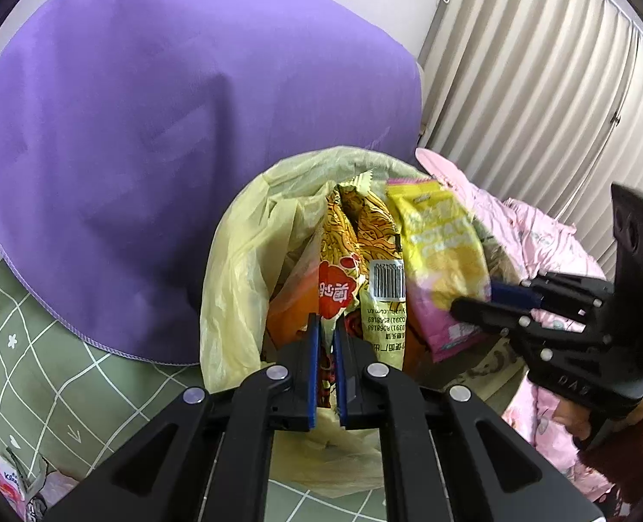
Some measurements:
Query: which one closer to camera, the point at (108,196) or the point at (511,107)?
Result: The point at (108,196).
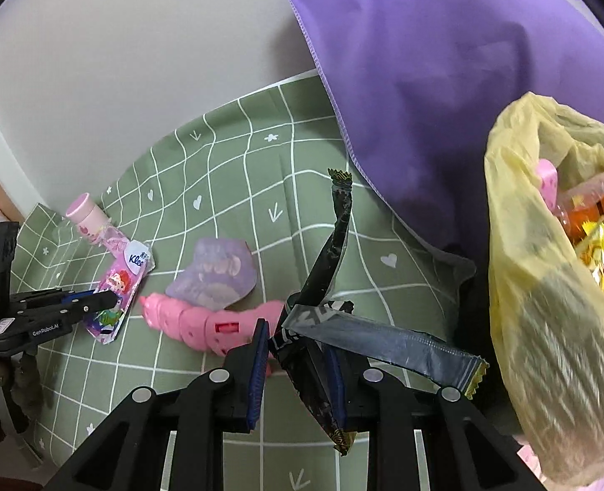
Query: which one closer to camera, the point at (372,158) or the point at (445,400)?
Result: The point at (445,400).
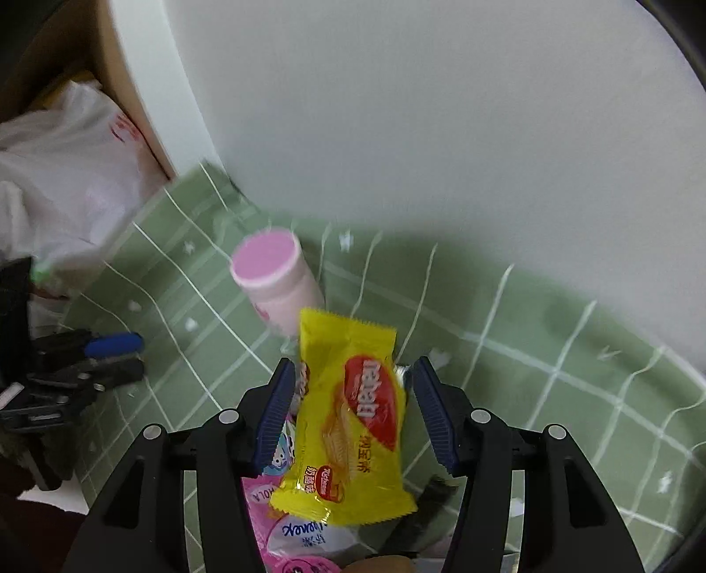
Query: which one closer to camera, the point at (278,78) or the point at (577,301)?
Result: The point at (577,301).
